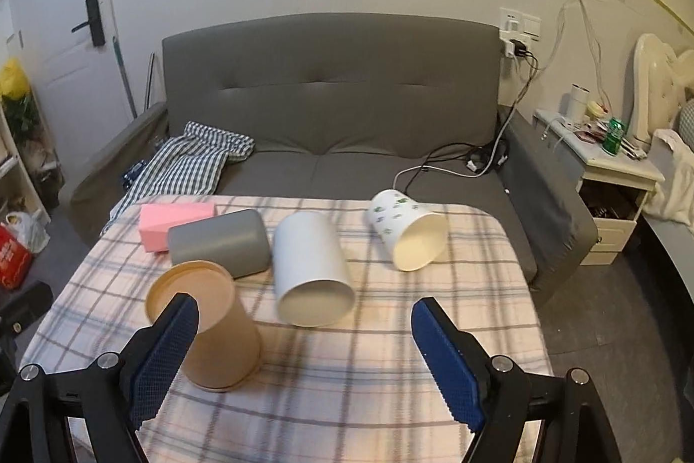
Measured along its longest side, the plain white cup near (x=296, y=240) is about 11 centimetres.
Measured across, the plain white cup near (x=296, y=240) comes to 7 centimetres.
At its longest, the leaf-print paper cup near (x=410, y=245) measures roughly 10 centimetres.
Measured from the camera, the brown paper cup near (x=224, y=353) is 21 centimetres away.
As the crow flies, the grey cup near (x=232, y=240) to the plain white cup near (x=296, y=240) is 7 centimetres.
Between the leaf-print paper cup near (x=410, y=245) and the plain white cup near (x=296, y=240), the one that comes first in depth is the plain white cup.
